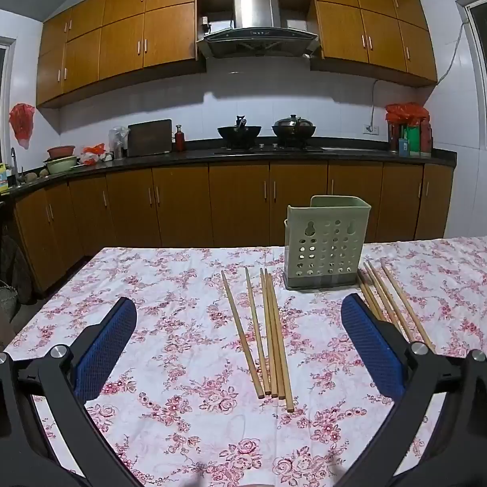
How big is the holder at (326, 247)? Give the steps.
Physical size ≈ 15.8 cm
Edge pixels: (325, 287), (328, 194)
Size in pixels = √((328 - 325)² + (287 - 194)²) = 93 px
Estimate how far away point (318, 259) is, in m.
0.379
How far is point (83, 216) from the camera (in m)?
1.661
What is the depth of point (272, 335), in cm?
29.7
